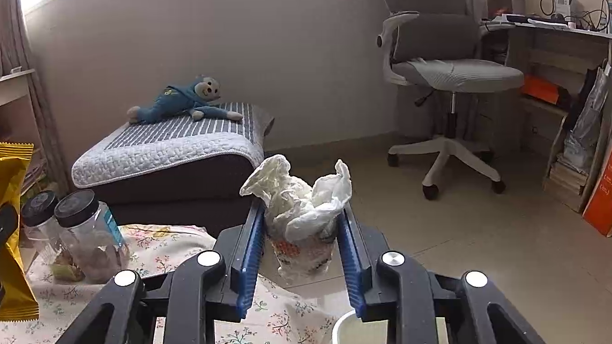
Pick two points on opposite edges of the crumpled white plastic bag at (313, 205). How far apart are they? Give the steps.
True size ≈ 3.8 cm
Endpoints: (266, 228), (352, 187)
Size in the image = √((352 − 266)² + (228 − 187)²) = 95 px
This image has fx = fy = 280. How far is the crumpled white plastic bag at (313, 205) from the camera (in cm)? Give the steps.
Distance = focal length × true size ÷ size in the image = 280 × 3.8 ÷ 95 = 11.2 cm
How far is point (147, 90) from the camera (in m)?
1.135
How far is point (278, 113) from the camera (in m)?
1.303
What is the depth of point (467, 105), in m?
1.208
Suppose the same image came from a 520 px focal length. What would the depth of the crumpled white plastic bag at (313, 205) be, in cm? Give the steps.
Distance = focal length × true size ÷ size in the image = 520 × 3.8 ÷ 95 = 20.8 cm
